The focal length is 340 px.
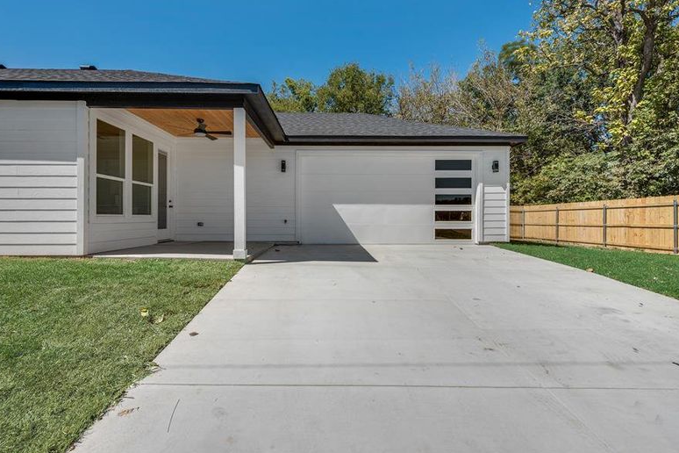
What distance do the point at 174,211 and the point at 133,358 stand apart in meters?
7.32

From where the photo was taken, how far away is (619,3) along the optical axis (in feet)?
37.1

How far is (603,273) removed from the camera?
5.34 meters

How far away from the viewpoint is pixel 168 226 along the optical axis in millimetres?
8670

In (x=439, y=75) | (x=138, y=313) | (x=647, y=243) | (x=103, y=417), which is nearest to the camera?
(x=103, y=417)

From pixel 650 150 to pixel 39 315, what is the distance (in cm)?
1475

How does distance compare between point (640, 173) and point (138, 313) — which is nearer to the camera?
point (138, 313)

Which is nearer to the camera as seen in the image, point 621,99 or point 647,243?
point 647,243

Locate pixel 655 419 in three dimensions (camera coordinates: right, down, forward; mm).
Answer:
(1617, 983, 1810)

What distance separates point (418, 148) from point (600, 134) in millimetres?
12000

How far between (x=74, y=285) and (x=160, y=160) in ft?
17.3

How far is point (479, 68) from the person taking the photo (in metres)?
18.7

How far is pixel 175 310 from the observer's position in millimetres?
3227

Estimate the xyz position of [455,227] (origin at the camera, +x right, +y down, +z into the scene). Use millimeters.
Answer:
(3055, 24, 9117)

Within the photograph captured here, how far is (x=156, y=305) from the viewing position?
3308mm

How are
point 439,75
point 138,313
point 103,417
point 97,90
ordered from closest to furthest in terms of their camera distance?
point 103,417
point 138,313
point 97,90
point 439,75

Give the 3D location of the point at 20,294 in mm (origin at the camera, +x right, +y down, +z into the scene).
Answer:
(-3218, 682, 3416)

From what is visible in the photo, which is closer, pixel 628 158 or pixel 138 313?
pixel 138 313

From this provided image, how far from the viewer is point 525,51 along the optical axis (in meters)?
13.0

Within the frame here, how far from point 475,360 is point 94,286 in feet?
12.8

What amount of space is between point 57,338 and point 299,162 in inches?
272

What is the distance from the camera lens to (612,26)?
1221 cm

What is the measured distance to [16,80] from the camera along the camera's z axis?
5.19 m
